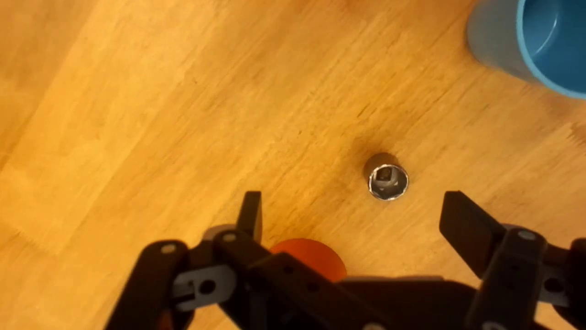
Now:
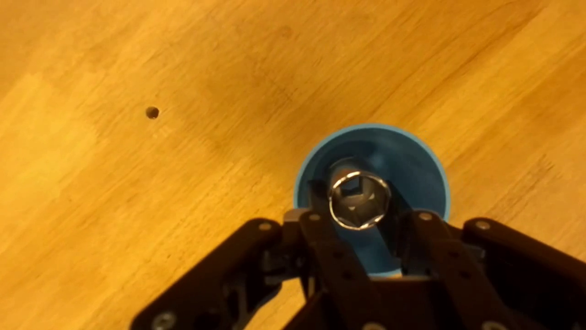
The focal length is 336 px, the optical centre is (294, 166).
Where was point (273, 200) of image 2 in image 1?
[411, 61]
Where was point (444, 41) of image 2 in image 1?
out of view
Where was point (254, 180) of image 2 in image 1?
[390, 40]
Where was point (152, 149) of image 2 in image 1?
[275, 16]
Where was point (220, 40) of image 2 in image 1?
out of view
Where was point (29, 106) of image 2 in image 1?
out of view
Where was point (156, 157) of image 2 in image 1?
[280, 24]
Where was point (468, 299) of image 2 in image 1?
on the gripper
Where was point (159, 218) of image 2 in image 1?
[287, 93]
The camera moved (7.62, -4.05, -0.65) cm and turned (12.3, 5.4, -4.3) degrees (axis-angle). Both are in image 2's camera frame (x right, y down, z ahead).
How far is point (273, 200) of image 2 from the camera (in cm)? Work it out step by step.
In image 1: (411, 61)
Lens distortion: small
Without the rotation = (411, 61) rotated by (-12.3, -5.4, 4.3) degrees = (377, 145)
Shift in x = 377 - 273 = 104 px
Pixels from centre = 377 - 294 = 83 px
Depth = (focal length · move right - pixels from centre · move ahead) / shift = (336 · 7.62 - 83 · (-0.65)) / 104 = (2560.32 - (-53.95)) / 104 = 2614.27 / 104 = 25.1 cm
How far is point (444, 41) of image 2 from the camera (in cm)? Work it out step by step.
In image 1: out of view, so can't triangulate
Depth ≈ 23.8 cm
